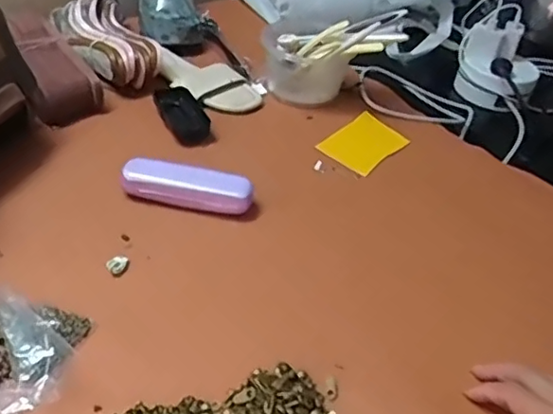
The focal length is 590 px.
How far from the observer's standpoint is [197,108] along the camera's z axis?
0.769m

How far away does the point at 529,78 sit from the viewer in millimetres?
852

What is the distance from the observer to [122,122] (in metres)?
0.752

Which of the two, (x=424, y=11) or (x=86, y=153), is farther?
(x=424, y=11)

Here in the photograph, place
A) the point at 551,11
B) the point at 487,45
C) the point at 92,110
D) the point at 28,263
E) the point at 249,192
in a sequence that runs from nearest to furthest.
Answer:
the point at 28,263 → the point at 249,192 → the point at 92,110 → the point at 487,45 → the point at 551,11

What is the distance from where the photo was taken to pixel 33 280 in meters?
0.558

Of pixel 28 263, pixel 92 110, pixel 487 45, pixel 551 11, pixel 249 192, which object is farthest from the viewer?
pixel 551 11

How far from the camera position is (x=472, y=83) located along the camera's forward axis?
878 mm

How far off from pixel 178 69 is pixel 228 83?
7.9 cm

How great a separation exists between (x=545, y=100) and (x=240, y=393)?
69.9 cm

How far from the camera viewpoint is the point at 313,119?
0.794 meters

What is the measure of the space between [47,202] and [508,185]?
19.95 inches

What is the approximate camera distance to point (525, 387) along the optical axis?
47.4cm

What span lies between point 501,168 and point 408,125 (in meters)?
0.140

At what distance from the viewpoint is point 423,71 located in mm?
934

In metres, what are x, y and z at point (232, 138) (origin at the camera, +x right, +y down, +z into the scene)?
(-0.056, -0.086, 0.737)

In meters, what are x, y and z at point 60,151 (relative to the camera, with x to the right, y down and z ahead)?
(-0.266, -0.069, 0.706)

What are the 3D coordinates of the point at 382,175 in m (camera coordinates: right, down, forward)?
(0.125, -0.039, 0.725)

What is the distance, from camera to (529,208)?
644 millimetres

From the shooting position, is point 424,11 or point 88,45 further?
point 424,11

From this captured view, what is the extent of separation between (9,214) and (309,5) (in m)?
0.581

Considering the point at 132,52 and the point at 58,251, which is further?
the point at 132,52

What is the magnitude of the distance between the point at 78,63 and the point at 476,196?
0.523m
